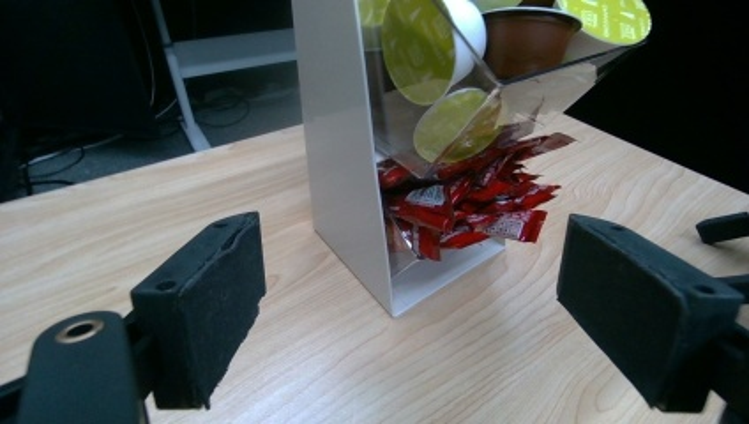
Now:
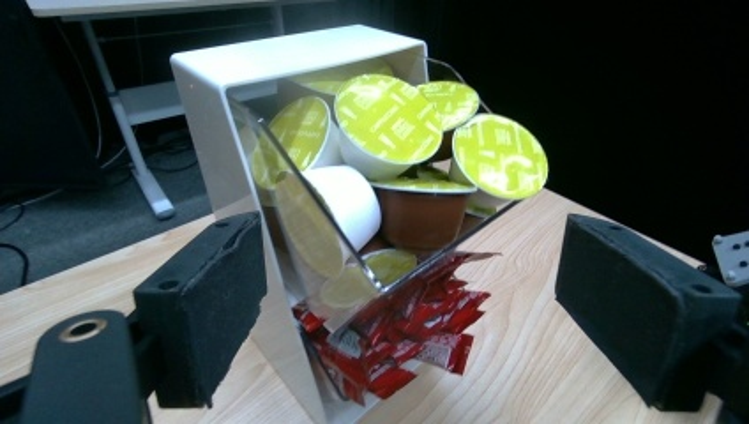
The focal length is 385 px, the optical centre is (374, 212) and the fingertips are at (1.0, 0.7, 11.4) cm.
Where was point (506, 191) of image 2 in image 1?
[607, 37]
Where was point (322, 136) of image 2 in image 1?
out of view
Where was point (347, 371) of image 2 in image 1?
[427, 221]
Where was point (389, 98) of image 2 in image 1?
out of view
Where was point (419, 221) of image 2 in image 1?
[526, 45]
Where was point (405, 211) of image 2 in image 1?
[512, 35]
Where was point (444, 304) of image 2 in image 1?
[515, 189]
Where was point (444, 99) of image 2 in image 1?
out of view
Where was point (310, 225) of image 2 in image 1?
[420, 43]
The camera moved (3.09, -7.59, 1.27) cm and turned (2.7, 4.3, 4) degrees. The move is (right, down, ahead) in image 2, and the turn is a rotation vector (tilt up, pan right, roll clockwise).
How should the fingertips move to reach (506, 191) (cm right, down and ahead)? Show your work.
Match in image 1: (607, 37)
Lens distortion: small
Corrected for the turn = (607, 37) rotated by (-2.7, -4.3, -4) degrees = (554, 51)
Shift in y = 51 − 191 = -140 px
Pixels from centre = 51 − 212 = -161 px
Depth = (focal length × move down − pixels from centre × move ahead) / shift = (385 × (-7.59) − (-161) × 1.27) / (-140) = (-2922.15 − (-204.47)) / (-140) = -2717.68 / (-140) = 19.4 cm
Right of the camera = (x − centre x) × depth / focal length = (506 − 374) × 19.4 / 385 = 6.7 cm
Down from the camera = (y − centre y) × depth / focal length = (191 − 212) × 19.4 / 385 = -1.1 cm
Offset = (right, down, depth) − fingertips = (6.7, -1.1, 19.4) − (1.0, 0.7, 11.4) = (5.7, -1.8, 8.0) cm
Is that point where the fingertips would close? no
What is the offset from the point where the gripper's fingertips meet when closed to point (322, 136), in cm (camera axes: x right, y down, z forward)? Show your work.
Match in image 1: out of view, so can't triangulate
Depth by eye ≈ 18.4 cm
Right of the camera = (x − centre x) × depth / focal length = (322 − 374) × 18.4 / 385 = -2.5 cm
Down from the camera = (y − centre y) × depth / focal length = (136 − 212) × 18.4 / 385 = -3.6 cm
Offset = (right, down, depth) − fingertips = (-2.5, -3.6, 18.4) − (1.0, 0.7, 11.4) = (-3.5, -4.3, 7.0) cm
Is that point where the fingertips would close? no
